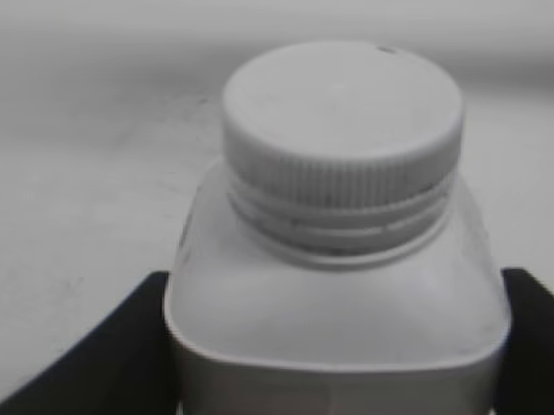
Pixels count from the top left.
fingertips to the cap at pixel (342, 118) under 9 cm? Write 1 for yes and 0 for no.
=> 1
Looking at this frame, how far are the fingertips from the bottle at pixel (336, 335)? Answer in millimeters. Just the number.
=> 27
